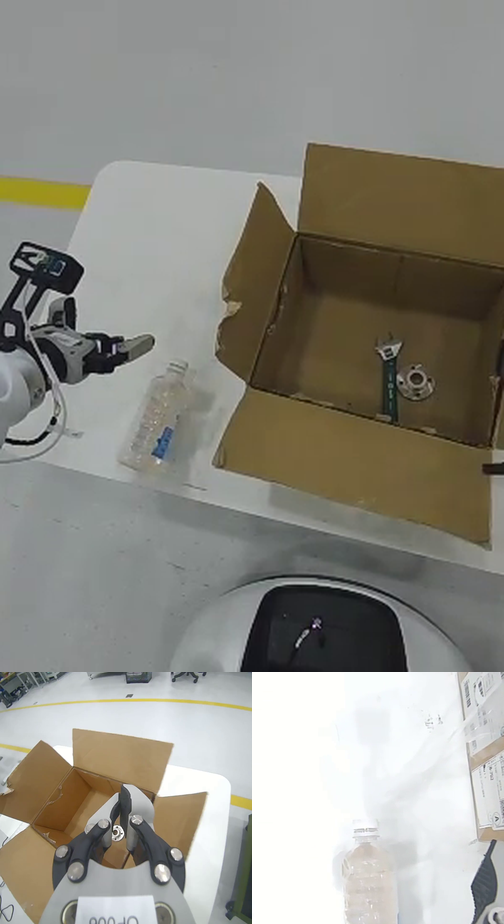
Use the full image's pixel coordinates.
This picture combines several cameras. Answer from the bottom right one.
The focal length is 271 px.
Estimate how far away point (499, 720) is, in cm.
28.0
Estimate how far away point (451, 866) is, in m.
0.35
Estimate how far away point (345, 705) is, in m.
0.35
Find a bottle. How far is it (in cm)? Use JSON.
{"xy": [371, 904], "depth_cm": 28.3}
